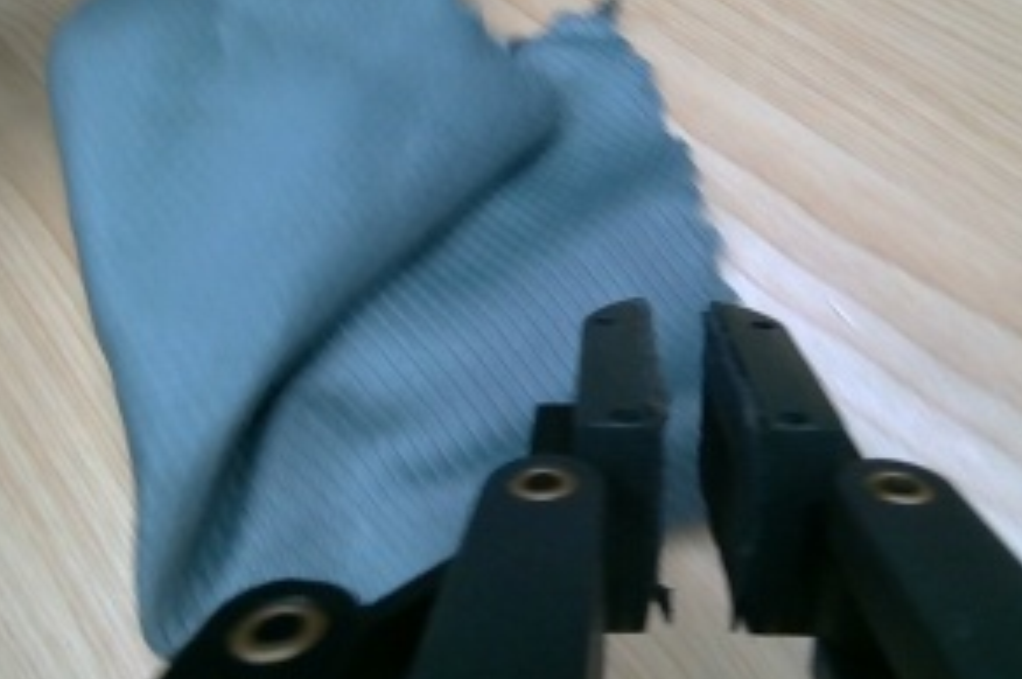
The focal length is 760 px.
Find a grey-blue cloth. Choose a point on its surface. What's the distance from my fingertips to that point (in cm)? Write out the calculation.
Where the fingertips would meet: pixel (674, 387), depth ~ 11.2 cm
Grey-blue cloth: pixel (376, 190), depth ~ 13.9 cm
Ahead = object depth - fingertip depth = 13.9 - 11.2 = 2.7 cm
Right of the fingertips ~ -5.3 cm
Down from the fingertips ~ -3.4 cm
Straight-line distance = sqrt(ahead**2 + right**2 + down**2) = sqrt(2.7**2 + (-5.3)**2 + (-3.4)**2) = 6.9 cm
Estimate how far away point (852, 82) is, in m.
0.18
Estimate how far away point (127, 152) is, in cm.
14.6
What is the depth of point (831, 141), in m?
0.17
